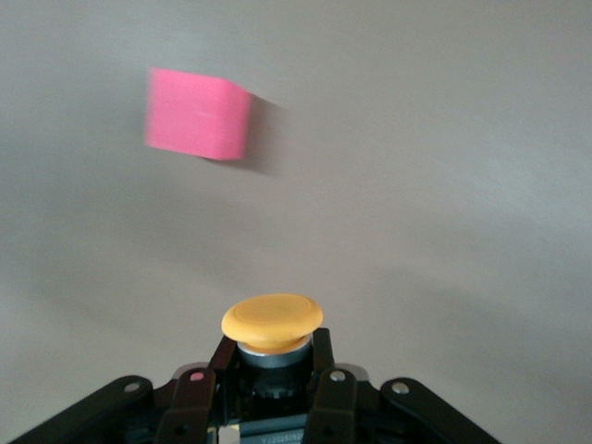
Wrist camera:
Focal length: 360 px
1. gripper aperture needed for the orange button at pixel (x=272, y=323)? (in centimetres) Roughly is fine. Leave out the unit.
3
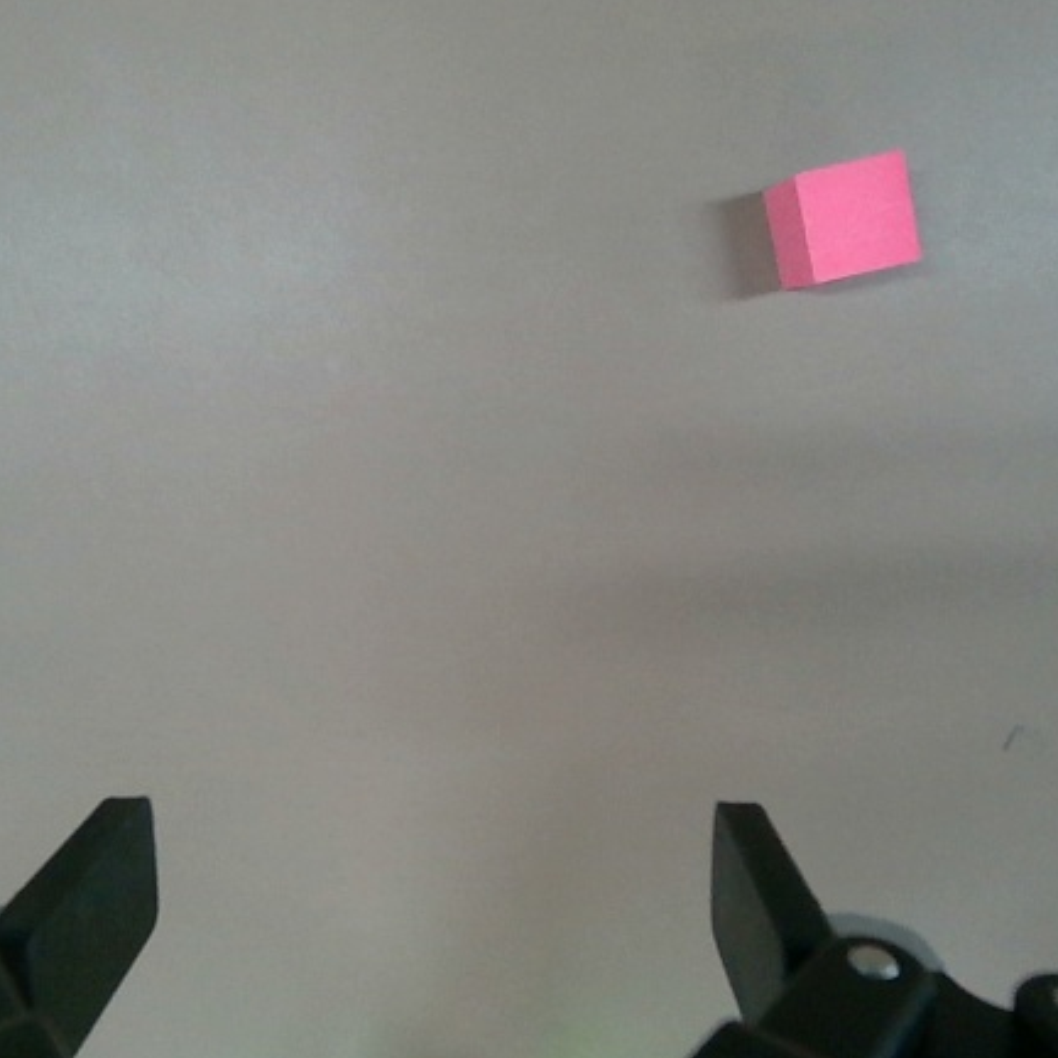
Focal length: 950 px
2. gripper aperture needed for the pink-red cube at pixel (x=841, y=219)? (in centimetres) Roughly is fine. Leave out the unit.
7
